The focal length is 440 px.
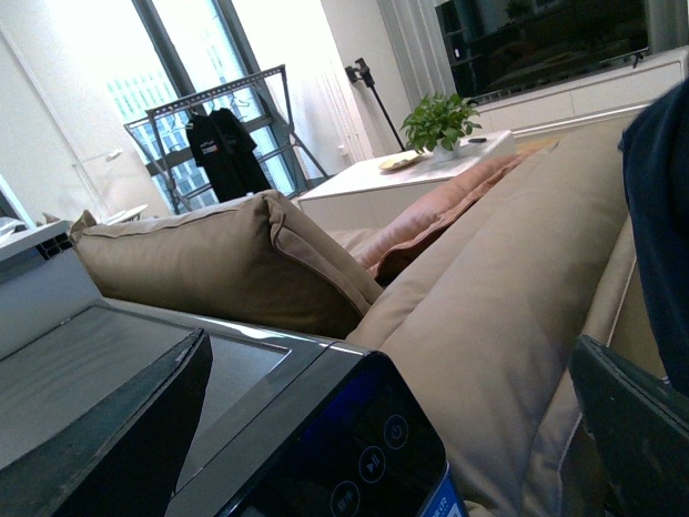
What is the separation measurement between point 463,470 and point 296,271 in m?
0.377

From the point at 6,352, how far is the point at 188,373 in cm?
62.9

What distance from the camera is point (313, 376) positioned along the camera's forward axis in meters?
0.251

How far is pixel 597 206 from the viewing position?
0.662 m

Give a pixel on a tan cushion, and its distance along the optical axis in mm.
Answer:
[212,271], 681 mm

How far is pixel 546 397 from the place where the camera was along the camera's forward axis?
414 millimetres

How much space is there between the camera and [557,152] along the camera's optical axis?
88.1 cm

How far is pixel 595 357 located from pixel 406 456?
0.186 meters

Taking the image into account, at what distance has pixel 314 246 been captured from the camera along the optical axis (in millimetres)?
665

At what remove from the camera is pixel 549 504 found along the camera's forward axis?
0.348 meters

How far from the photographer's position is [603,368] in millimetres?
87

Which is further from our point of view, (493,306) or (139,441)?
(493,306)

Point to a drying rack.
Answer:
[216, 91]

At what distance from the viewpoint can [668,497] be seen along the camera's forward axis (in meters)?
0.072

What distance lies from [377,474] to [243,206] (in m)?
0.470

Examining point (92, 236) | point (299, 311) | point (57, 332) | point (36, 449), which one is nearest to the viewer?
point (36, 449)

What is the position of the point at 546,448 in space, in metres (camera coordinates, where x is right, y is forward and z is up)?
(0.177, 0.382, -0.166)

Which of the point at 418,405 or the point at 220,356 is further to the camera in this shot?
the point at 220,356

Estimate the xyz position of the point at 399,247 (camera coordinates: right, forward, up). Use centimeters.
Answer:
(13.0, 104.5, 2.5)
